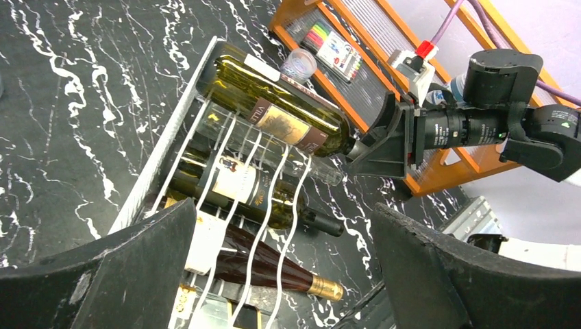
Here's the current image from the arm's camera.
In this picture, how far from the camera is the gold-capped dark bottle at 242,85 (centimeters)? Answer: 34.6
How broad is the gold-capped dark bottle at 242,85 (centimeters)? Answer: 7.2
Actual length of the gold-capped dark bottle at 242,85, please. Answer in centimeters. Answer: 21.9
